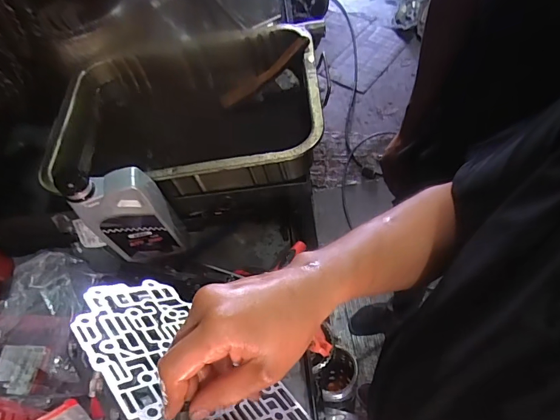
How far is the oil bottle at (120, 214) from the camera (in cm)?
64.4
